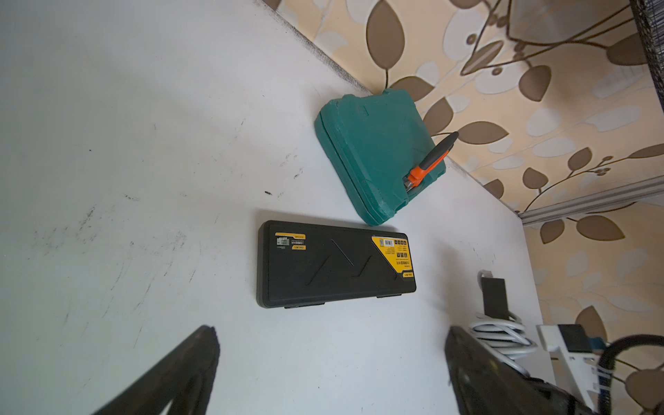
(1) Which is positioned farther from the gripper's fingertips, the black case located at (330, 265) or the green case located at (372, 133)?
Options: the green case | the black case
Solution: the green case
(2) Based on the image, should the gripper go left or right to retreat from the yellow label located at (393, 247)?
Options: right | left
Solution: left
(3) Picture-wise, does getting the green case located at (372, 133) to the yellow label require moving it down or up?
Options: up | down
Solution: down
